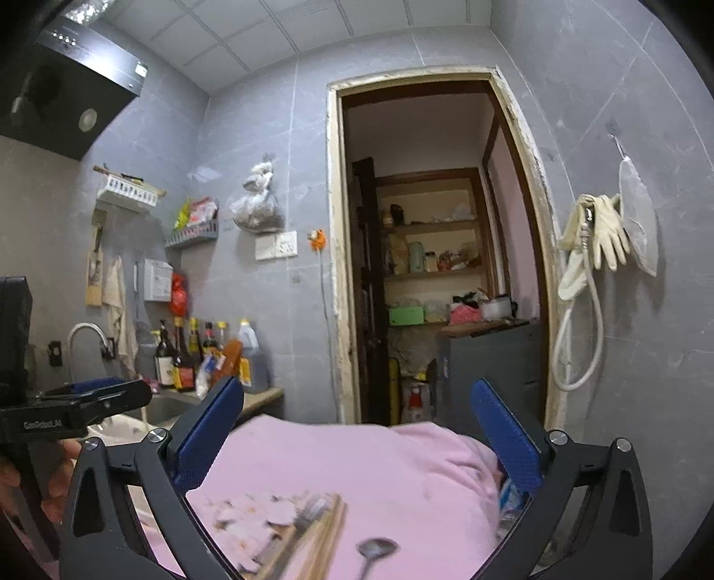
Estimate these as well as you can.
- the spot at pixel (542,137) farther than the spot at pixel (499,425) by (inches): 24
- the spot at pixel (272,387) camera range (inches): 36
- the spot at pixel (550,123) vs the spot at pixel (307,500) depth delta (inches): 14
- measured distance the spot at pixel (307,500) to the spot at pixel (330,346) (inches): 24
